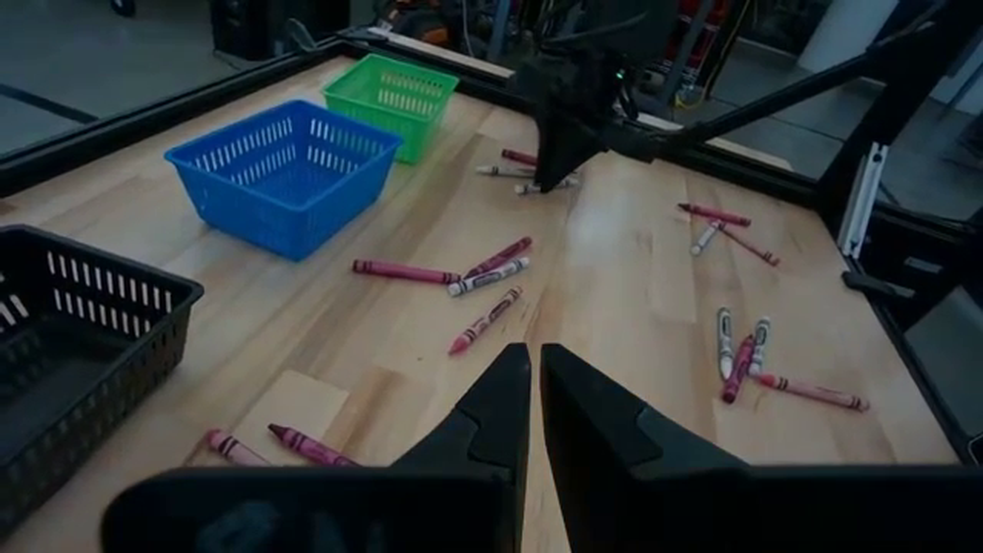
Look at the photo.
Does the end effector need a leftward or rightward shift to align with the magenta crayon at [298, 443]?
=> Left
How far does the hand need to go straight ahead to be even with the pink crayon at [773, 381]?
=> 24.0 cm
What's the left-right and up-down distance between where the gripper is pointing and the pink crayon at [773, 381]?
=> 20.6 cm to the right, then 15.0 cm down
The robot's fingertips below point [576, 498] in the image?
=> No
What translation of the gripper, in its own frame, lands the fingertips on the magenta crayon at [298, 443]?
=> 11.4 cm to the left, then 11.3 cm down, then 11.8 cm forward
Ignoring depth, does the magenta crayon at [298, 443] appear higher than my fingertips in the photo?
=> No
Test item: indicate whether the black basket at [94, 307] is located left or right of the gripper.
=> Left
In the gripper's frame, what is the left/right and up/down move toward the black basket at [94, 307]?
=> 23.6 cm to the left, then 5.3 cm down
